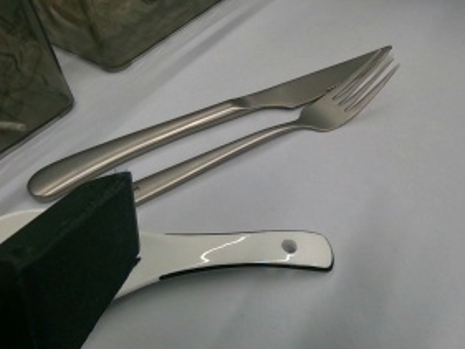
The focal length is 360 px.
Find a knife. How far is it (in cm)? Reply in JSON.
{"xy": [80, 166], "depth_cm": 17.3}
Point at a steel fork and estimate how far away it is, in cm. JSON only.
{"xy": [326, 114], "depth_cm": 20.8}
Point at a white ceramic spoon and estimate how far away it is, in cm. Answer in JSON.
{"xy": [176, 253], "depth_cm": 15.0}
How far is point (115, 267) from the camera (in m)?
0.078
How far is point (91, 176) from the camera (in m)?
0.173
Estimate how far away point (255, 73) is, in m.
0.233
